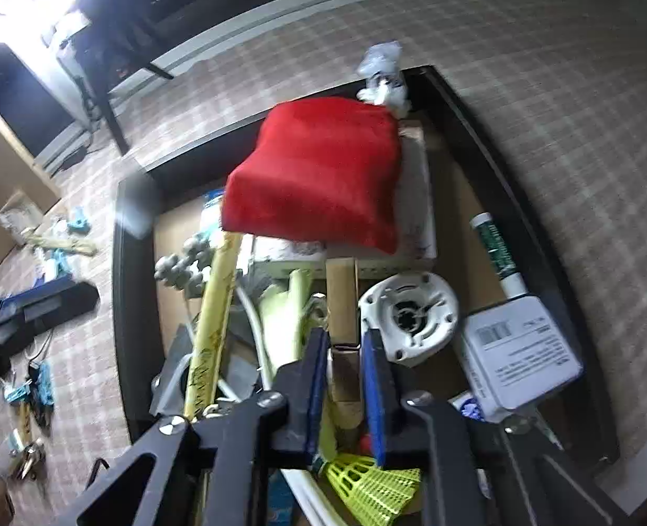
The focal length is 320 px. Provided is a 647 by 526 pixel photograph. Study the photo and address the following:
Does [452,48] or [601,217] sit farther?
[452,48]

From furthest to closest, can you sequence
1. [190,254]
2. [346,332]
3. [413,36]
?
[413,36], [190,254], [346,332]

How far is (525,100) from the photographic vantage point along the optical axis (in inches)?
10.45

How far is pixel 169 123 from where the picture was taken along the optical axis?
357 mm

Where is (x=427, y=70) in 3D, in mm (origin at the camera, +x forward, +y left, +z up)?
(240, -91, 171)

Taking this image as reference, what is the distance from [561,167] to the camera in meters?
0.233

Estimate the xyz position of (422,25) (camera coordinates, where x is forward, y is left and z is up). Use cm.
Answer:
(33.8, -13.0, 32.4)

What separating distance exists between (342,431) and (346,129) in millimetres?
189

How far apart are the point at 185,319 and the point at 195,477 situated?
20.8 cm

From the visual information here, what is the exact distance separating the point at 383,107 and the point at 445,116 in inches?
2.79

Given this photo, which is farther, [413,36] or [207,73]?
[207,73]

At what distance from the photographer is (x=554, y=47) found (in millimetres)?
289

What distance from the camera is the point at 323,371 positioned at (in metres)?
0.098

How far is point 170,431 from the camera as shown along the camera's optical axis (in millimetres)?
66

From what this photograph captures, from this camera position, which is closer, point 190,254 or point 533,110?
point 190,254

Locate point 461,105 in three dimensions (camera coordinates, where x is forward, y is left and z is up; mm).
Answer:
(220, -110, 127)

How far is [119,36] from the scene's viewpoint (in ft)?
1.069

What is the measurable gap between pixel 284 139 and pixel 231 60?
0.303 m

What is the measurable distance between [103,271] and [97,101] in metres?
0.219

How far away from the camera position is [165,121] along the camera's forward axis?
0.362 m

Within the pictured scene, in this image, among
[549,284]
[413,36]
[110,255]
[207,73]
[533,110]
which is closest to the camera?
[549,284]

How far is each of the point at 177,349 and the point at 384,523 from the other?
0.179 metres

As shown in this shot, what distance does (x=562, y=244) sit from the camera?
21.2 centimetres
